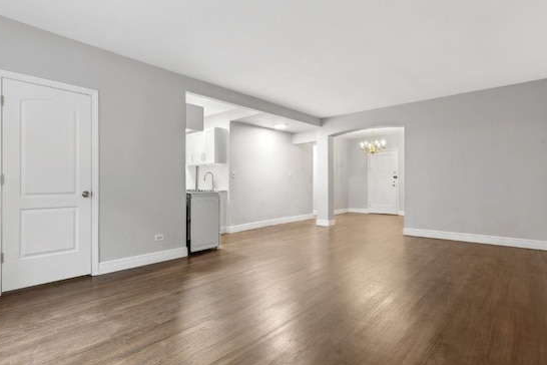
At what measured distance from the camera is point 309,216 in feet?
29.2

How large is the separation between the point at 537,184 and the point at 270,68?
14.6 ft

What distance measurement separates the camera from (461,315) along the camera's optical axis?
247cm

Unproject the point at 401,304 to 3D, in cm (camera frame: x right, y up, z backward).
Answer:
(109, -104, -266)

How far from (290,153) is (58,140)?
582 centimetres

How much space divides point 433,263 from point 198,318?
10.3 ft

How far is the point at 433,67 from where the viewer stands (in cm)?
424

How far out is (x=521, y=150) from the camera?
5.00 metres

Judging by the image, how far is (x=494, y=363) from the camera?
1823 millimetres

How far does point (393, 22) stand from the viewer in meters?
3.02

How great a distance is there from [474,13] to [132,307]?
4.04 meters

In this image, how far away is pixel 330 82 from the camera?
15.6 ft

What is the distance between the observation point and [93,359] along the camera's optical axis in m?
1.76

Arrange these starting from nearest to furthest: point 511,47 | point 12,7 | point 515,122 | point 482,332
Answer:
point 482,332
point 12,7
point 511,47
point 515,122

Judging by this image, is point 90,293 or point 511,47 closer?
point 90,293

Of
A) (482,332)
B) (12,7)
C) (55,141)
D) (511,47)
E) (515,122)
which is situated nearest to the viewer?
(482,332)

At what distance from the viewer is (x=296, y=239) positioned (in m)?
5.68

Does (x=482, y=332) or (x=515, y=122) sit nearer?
(x=482, y=332)

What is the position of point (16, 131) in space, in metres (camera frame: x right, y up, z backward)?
(-2.53, 0.50, -2.85)

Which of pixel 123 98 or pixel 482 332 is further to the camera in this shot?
pixel 123 98

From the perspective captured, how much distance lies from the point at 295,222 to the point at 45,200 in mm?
5959

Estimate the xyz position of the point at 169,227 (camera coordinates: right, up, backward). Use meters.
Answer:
(-1.44, -0.62, -4.13)

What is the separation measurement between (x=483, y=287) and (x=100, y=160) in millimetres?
4314
